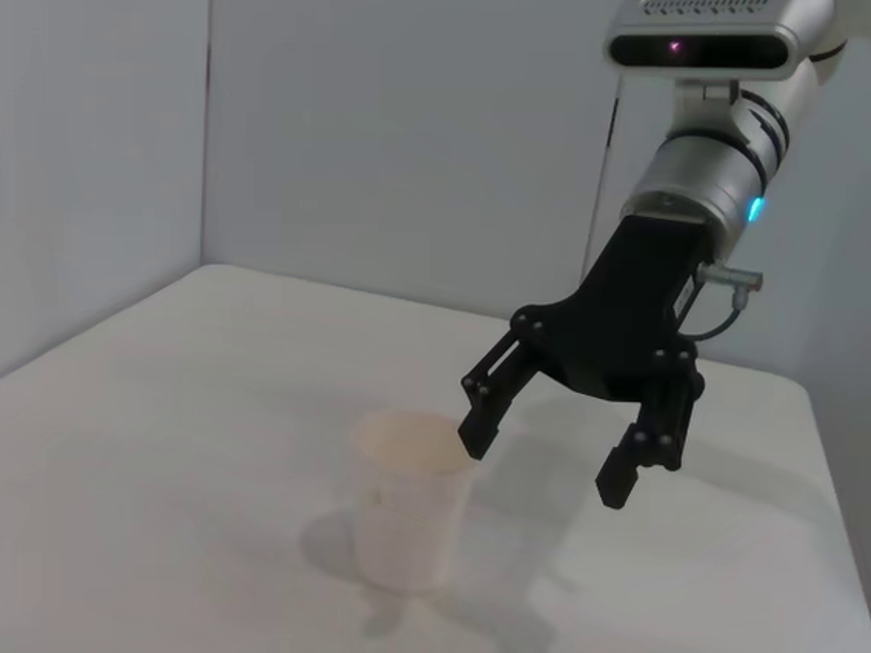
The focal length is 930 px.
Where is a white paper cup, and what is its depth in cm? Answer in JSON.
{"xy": [420, 441], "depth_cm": 53.2}
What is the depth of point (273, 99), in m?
0.92
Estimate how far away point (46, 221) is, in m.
0.71
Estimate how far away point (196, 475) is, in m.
0.60
